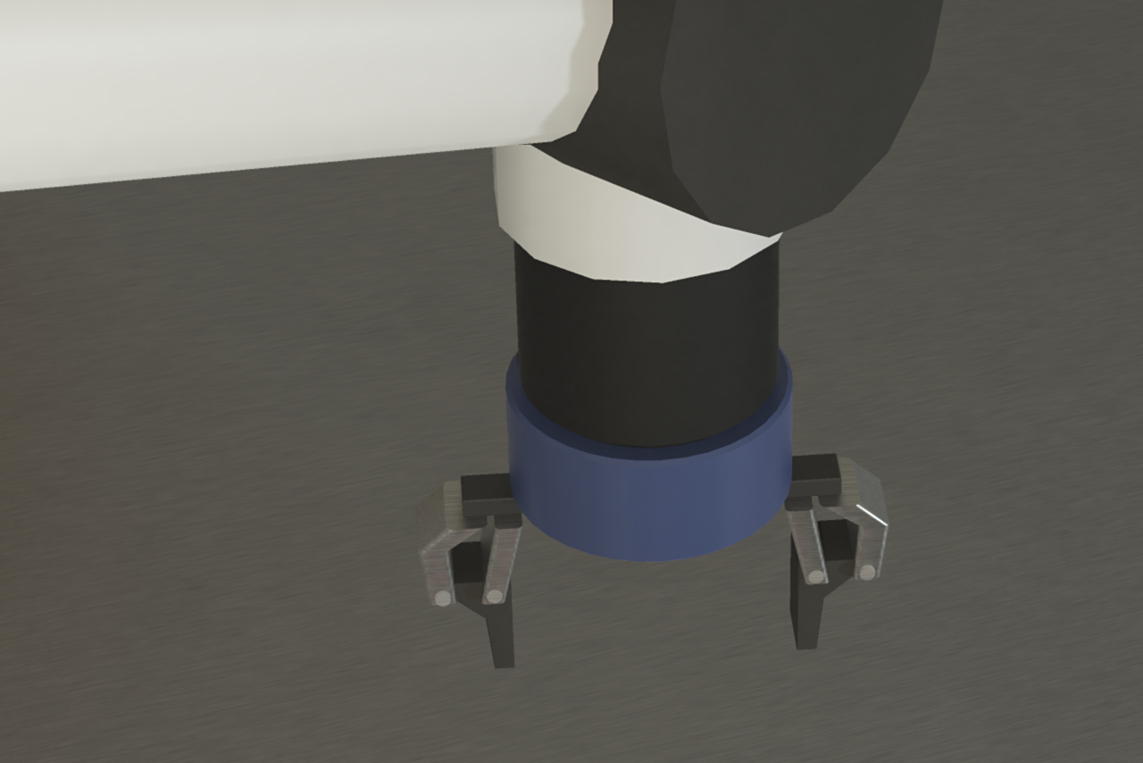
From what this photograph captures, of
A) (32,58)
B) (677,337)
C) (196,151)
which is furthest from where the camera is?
(677,337)

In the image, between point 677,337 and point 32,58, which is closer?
point 32,58

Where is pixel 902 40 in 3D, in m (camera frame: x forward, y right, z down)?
(1.021, 0.086, -0.089)

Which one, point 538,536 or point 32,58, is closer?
point 32,58

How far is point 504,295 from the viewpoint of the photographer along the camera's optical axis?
2251 mm

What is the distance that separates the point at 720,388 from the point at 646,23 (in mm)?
145

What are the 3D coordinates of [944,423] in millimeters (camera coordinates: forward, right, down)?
(2113, 201, 23)

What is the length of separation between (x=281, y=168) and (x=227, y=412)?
0.341 m

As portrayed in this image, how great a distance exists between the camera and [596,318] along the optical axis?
1.053 m

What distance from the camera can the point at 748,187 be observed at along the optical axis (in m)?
0.995

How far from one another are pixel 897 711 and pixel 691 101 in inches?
35.69

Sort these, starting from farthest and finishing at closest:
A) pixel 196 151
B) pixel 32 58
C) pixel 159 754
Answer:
1. pixel 159 754
2. pixel 196 151
3. pixel 32 58

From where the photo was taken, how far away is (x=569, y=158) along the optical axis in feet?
3.331

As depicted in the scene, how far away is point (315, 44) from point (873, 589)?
1080 mm

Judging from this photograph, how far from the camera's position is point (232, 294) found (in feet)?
7.364

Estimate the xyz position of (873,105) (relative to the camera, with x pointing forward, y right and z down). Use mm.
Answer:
(1021, 79, -72)

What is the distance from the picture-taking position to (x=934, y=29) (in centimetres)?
103.0

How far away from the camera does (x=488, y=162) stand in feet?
7.972

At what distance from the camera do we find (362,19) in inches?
35.79

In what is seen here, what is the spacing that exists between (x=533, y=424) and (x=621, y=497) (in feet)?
0.106

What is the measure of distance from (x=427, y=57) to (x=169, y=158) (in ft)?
0.230

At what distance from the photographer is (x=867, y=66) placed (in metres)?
1.014
